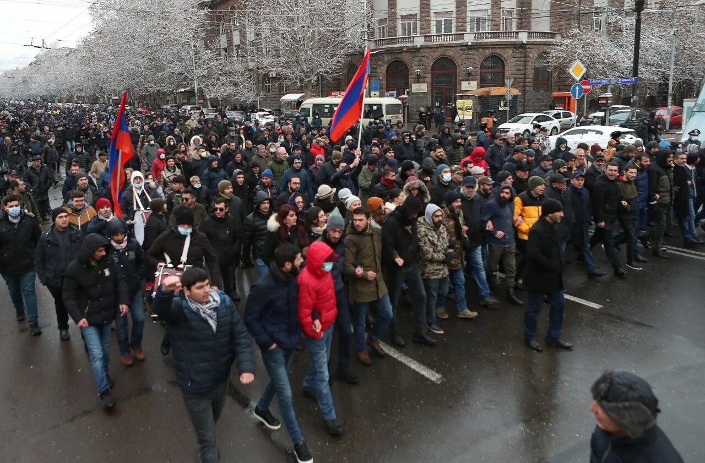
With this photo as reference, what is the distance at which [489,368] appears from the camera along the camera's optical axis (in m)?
6.01

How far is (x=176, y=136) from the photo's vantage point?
19719mm

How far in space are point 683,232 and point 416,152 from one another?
7108 mm

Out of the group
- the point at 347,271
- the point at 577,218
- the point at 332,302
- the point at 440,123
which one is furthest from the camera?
the point at 440,123

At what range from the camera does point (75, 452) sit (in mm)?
4797

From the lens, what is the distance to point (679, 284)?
27.3ft

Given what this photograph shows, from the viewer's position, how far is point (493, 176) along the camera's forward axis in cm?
1297

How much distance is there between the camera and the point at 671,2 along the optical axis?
129 ft

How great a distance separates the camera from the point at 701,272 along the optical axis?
29.0 feet

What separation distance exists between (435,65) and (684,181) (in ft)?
120

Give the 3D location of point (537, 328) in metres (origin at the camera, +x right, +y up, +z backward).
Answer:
(2.18, -1.14, -6.92)

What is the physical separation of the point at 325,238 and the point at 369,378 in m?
1.53

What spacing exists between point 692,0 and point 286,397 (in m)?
44.3

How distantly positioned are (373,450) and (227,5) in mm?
64586

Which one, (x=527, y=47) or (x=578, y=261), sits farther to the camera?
(x=527, y=47)

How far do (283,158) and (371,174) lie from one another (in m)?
2.32

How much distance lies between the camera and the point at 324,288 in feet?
15.4

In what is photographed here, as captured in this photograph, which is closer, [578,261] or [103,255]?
[103,255]

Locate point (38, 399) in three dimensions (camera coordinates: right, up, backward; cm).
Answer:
(-306, -164, -571)

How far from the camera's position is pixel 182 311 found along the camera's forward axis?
3.96m

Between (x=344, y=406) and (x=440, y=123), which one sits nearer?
(x=344, y=406)

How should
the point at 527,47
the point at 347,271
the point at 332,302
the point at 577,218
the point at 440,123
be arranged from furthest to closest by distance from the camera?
the point at 527,47, the point at 440,123, the point at 577,218, the point at 347,271, the point at 332,302

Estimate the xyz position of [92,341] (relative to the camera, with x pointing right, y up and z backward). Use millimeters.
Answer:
(-2394, -1008, -5398)
